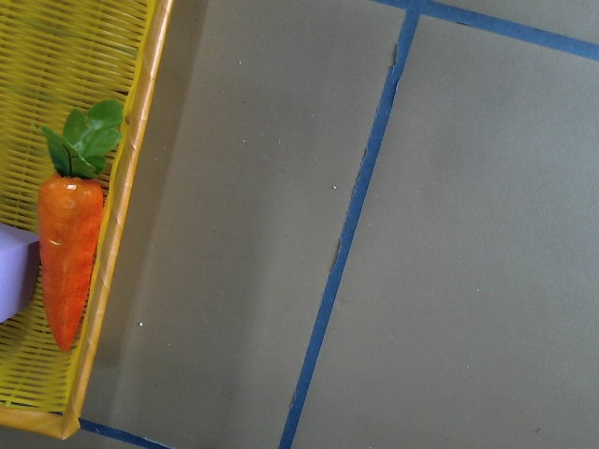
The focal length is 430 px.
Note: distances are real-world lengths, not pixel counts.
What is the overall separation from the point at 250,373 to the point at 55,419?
143 mm

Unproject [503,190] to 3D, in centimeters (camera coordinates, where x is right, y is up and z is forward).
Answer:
(15.1, 2.4, 32.3)

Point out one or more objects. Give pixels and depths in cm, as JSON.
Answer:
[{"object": "carrot", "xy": [69, 252], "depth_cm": 31.0}]

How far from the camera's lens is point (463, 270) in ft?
1.097

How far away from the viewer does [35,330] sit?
35.3 cm

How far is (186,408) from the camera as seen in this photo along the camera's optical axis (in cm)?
36.6

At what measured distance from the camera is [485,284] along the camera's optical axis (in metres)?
0.335

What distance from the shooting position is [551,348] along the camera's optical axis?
0.340 metres

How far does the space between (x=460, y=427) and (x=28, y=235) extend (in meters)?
0.376

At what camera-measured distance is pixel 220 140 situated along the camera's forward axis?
1.077 feet

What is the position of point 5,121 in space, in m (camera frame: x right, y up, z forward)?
(-0.225, 0.078, 0.328)

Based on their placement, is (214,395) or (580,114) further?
(214,395)

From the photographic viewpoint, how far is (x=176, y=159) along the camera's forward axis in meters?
0.332

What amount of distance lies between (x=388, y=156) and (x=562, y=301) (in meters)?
0.175

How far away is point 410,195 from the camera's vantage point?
0.327 metres

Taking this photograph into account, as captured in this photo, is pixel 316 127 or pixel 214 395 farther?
pixel 214 395

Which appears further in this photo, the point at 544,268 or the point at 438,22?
the point at 544,268

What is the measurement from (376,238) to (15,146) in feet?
0.939
